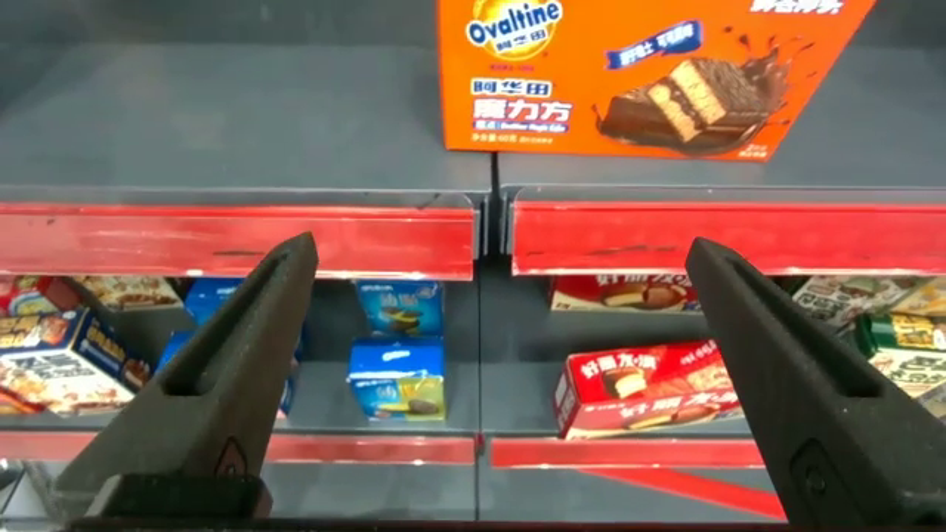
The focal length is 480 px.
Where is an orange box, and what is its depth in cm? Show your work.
Position in the image: (674, 79)
Edges: (442, 80), (821, 80)
Apparent span = 821 - 442 = 379 px
Real span ≈ 18.5 cm
Depth = focal length × real span / apparent span = 480 × 18.5 / 379 = 23.4 cm
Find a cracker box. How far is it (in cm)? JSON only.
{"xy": [636, 389], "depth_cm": 51.3}
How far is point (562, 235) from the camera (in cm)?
26.7
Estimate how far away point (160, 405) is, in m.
0.073
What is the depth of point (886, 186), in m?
0.260
